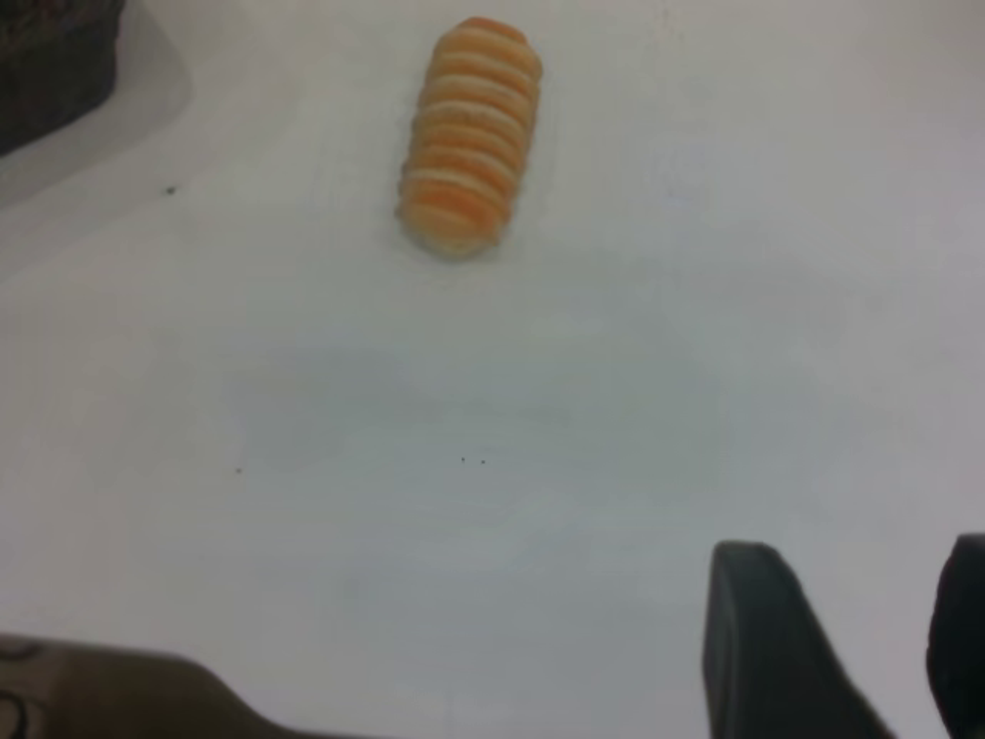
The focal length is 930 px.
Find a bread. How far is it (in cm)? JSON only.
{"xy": [470, 137], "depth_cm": 48.4}
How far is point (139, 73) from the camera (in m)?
0.55
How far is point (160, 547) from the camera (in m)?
0.43
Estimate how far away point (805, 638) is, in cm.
9.9
